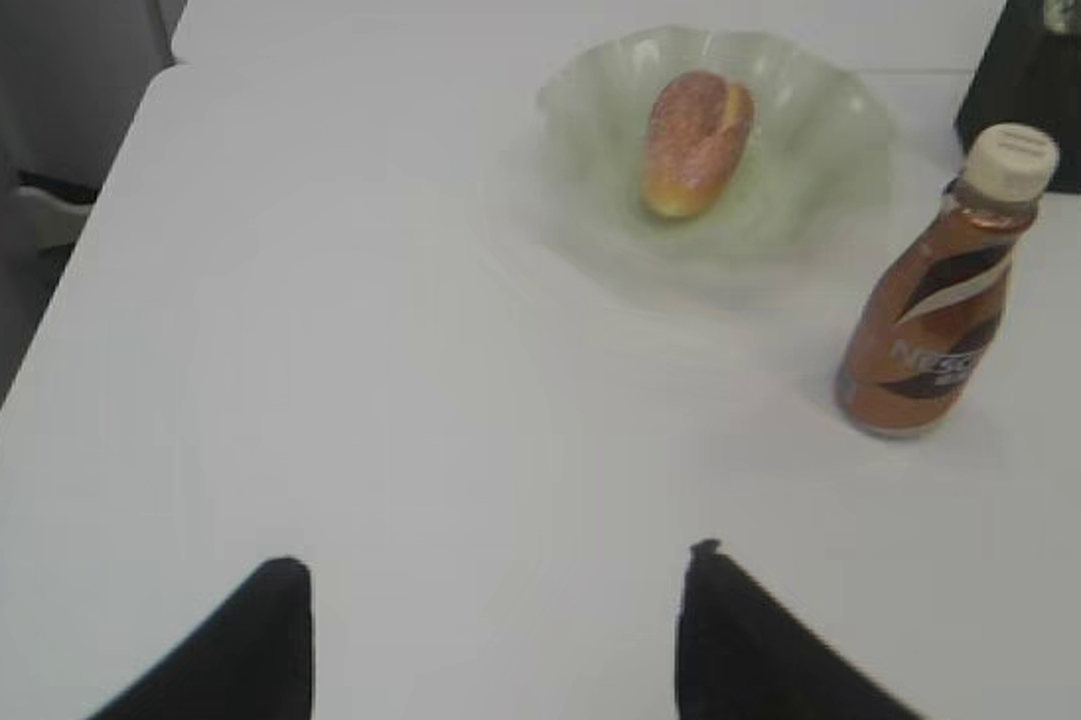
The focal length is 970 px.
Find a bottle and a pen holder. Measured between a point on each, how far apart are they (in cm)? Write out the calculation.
Bottle: at (932, 318), depth ≈ 43.4 cm
Pen holder: at (1040, 77), depth ≈ 55.5 cm
Difference across the image ≈ 18.5 cm
Depth difference = 55.5 - 43.4 = 12.1 cm
Distance = √(difference across the image² + depth difference²) = √(18.5² + 12.1²) = 22.1 cm
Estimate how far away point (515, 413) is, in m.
0.507
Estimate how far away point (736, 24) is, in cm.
74.0
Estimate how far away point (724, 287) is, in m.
0.565
